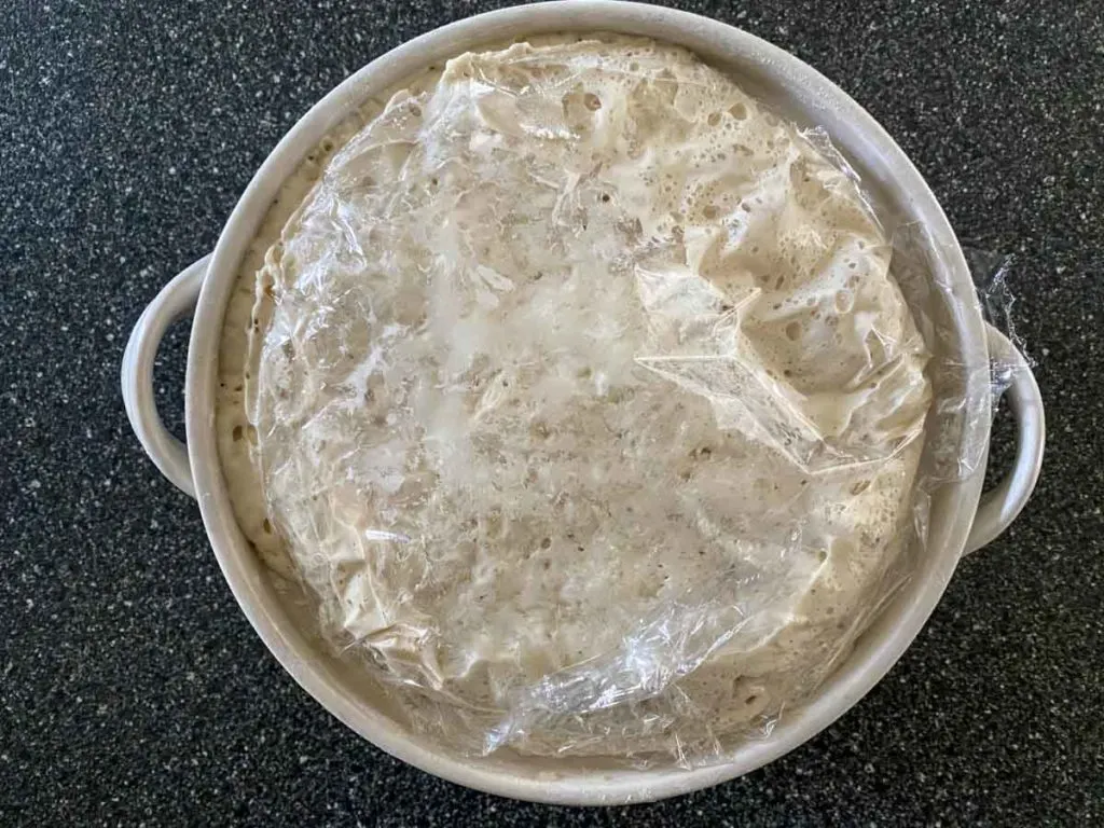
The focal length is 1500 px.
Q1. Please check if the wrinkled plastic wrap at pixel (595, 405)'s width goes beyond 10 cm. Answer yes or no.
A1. Yes.

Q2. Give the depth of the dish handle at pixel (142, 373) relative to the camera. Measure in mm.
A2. About 471 mm.

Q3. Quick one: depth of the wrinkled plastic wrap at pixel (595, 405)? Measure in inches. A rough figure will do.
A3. About 17 in.

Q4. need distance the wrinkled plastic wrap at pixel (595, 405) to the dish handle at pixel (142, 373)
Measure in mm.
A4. About 145 mm.

